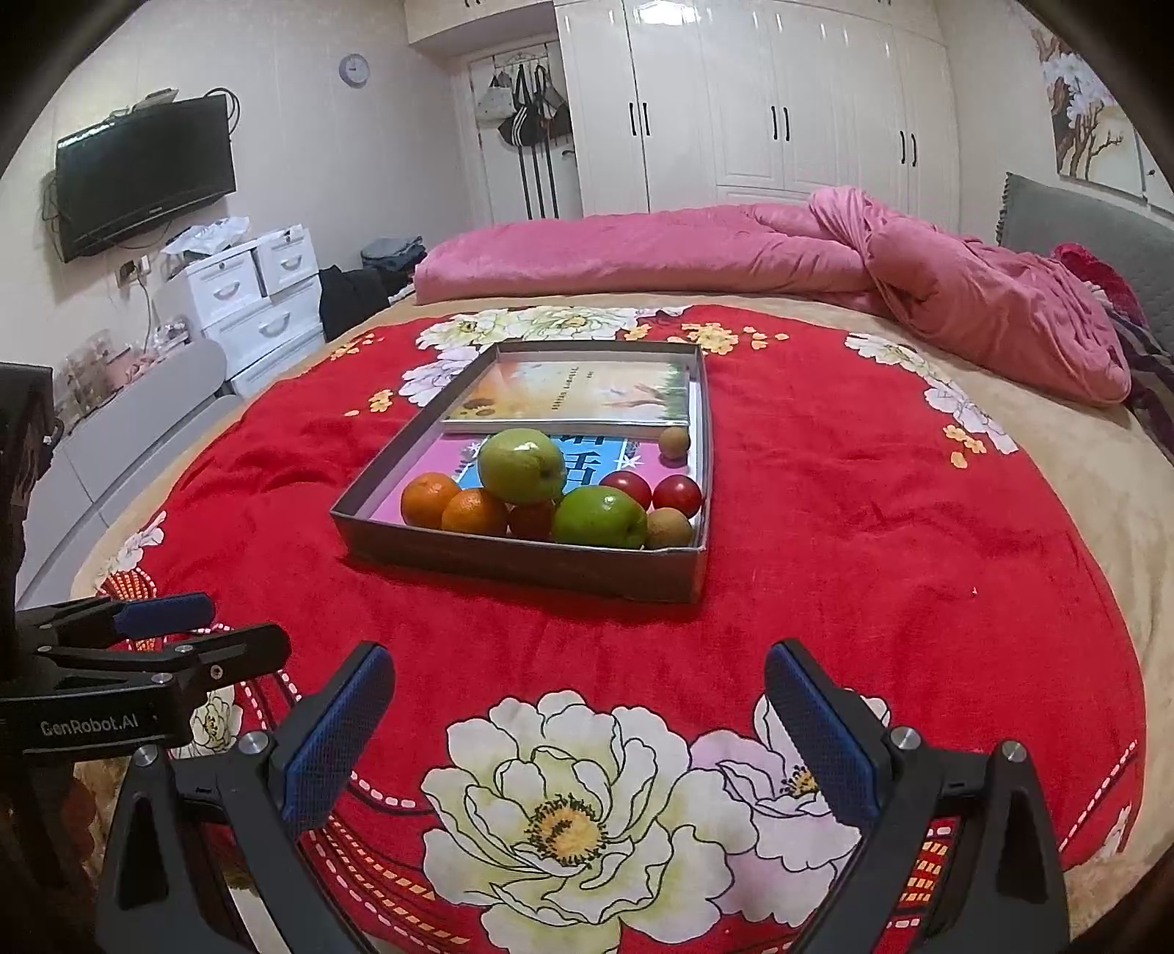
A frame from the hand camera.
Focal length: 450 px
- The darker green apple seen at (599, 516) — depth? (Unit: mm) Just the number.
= 214
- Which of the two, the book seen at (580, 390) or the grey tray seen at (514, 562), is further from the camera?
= book
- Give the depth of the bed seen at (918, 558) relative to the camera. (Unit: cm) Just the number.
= 21.4
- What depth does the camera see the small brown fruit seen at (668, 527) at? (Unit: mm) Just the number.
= 232
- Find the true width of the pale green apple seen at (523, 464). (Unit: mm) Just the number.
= 46
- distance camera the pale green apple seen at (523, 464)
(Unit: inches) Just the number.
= 8.7
